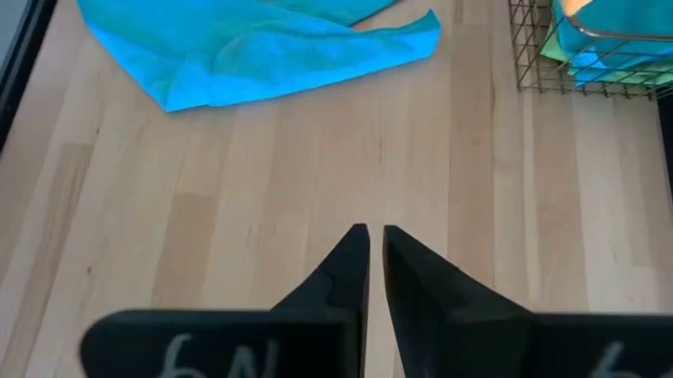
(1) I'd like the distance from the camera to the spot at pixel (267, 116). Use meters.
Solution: about 0.371 meters
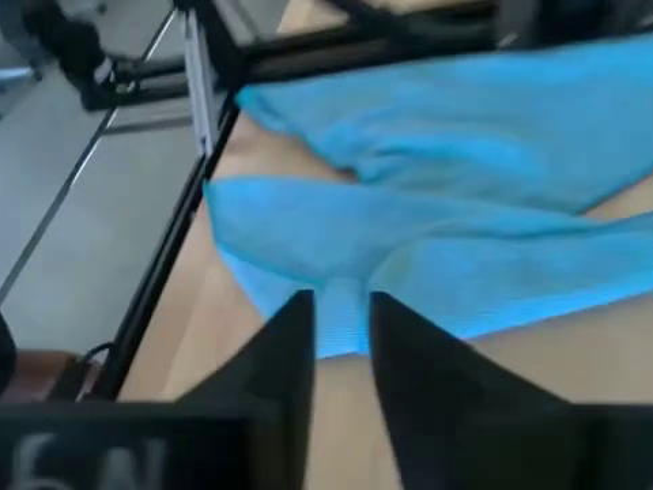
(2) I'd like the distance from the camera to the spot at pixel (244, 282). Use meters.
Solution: about 0.382 meters
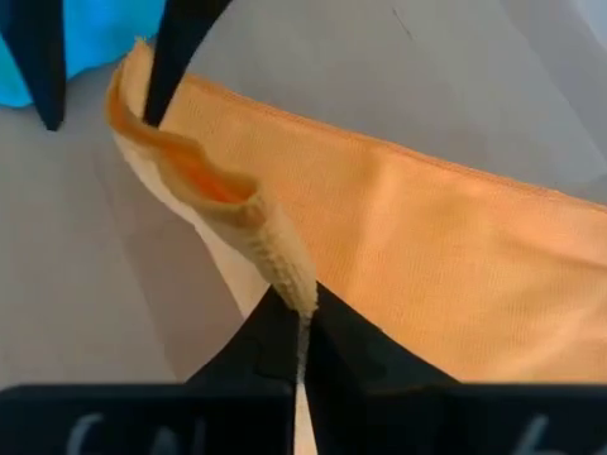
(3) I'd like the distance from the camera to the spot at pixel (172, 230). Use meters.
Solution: about 0.212 meters
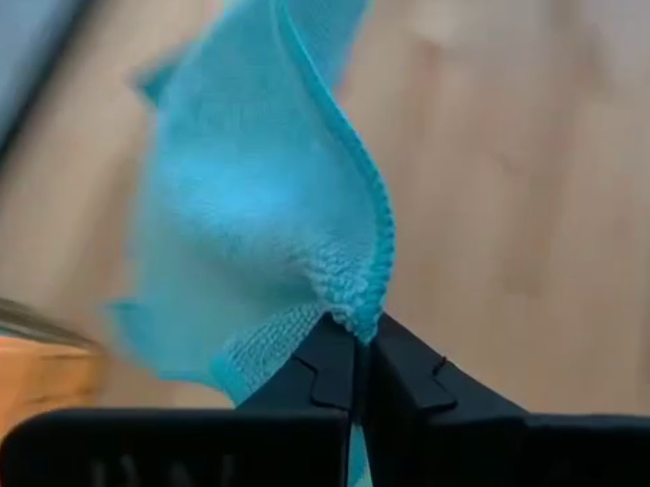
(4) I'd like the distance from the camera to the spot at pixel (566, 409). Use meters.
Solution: about 0.375 meters
